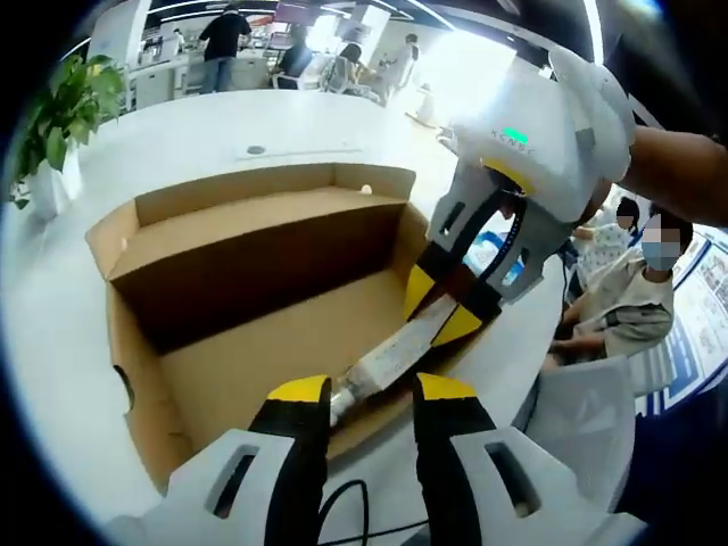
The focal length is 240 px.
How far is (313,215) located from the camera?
190 mm

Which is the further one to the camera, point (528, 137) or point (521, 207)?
point (521, 207)

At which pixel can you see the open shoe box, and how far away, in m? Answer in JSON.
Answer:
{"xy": [256, 302], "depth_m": 0.211}

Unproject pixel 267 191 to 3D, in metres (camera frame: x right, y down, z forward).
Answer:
(-0.141, -0.107, 0.287)

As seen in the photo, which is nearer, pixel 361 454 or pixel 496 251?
pixel 361 454

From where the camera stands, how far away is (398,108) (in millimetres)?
3462

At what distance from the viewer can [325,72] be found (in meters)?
1.979

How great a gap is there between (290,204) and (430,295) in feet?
0.536

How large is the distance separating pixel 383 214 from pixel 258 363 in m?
0.188

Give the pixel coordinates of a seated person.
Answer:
[620, 302]

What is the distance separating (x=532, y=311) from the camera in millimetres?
371

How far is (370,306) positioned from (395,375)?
11.0cm

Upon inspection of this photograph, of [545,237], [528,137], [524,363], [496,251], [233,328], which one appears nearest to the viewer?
[528,137]

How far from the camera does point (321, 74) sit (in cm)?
194.2

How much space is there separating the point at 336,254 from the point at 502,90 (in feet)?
0.675

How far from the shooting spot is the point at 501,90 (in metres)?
0.065

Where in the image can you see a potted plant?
[59,120]

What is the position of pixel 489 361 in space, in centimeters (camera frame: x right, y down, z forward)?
(15.0, 11.6, 26.9)

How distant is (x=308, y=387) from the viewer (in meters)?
0.092

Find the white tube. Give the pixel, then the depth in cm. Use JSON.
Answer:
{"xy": [393, 355], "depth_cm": 16.4}

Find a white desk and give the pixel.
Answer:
[159,131]

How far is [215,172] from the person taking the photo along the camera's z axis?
30.8 cm
